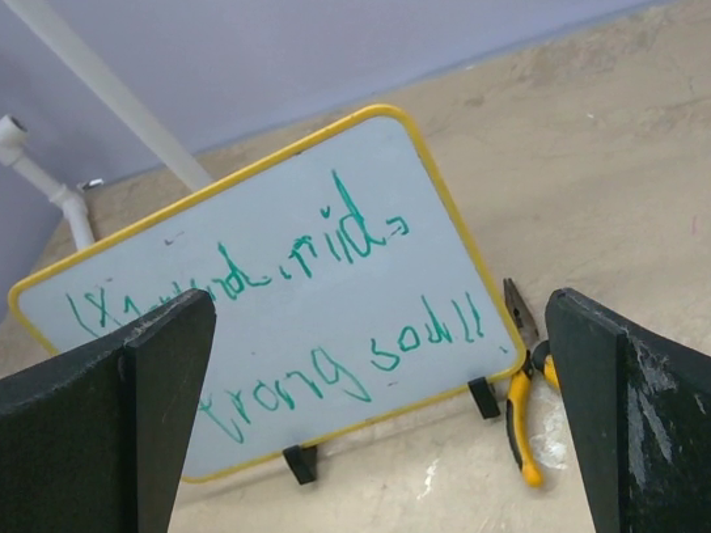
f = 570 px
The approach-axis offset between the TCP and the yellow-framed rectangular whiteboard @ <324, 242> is 156 millimetres.
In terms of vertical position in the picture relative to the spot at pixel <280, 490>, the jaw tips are further up.
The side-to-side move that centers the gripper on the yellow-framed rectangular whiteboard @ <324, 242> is 36 millimetres to the left.
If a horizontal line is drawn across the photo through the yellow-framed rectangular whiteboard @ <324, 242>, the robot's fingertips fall below it.
